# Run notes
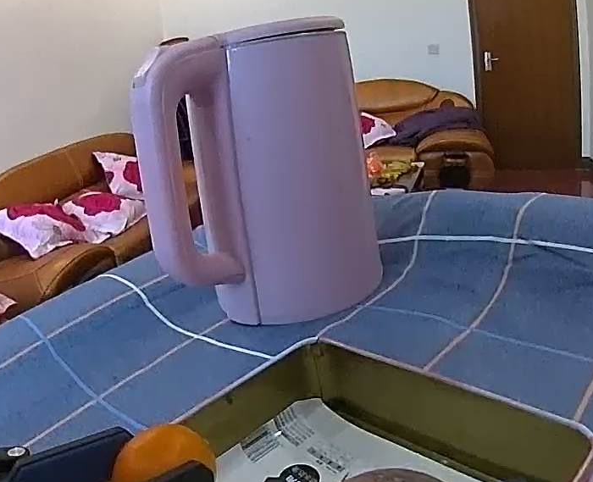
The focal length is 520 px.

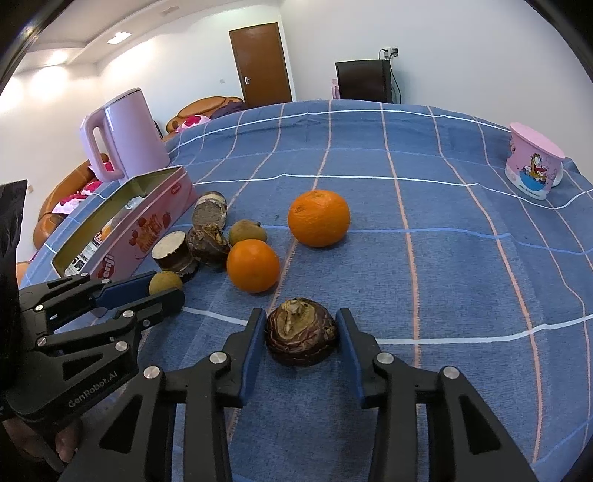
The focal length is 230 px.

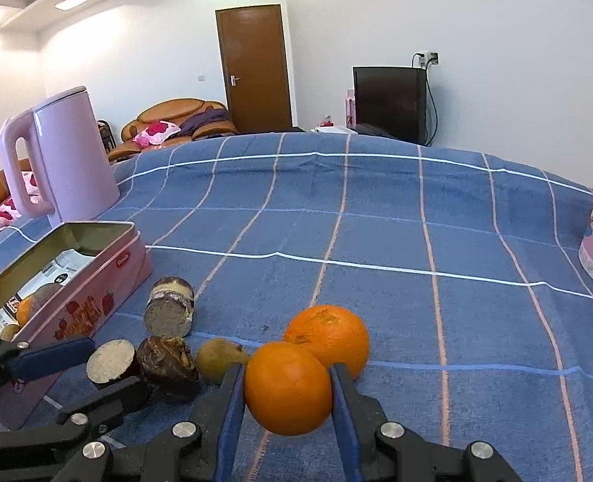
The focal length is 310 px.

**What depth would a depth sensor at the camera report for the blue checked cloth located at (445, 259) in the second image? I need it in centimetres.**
14.0 cm

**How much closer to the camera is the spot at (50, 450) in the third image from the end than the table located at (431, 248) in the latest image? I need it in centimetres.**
10.7 cm

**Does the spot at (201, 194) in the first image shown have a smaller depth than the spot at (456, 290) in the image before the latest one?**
nope

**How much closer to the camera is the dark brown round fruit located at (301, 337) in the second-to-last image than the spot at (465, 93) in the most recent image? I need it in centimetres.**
107.7 cm

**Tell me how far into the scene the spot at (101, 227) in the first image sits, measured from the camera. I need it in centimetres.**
239.9 cm

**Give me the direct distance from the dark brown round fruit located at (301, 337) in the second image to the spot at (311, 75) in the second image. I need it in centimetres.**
354.1 cm

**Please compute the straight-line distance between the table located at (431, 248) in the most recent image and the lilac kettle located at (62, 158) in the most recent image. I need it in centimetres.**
49.1 cm

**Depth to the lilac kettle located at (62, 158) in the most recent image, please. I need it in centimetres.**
34.6 cm

